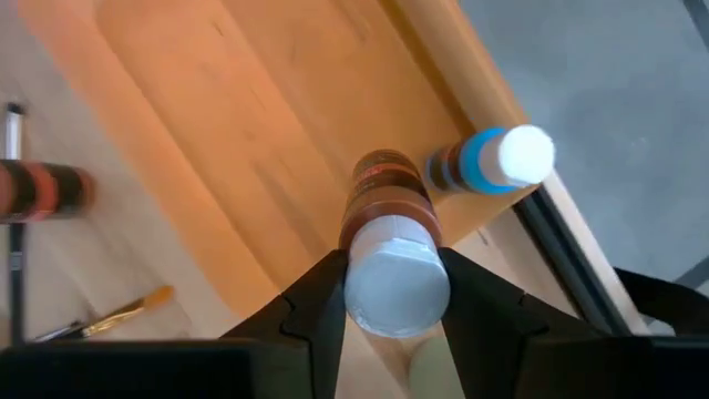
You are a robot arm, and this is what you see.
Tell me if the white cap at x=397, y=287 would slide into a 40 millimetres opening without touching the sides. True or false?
true
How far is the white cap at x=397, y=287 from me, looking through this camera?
8.6 centimetres
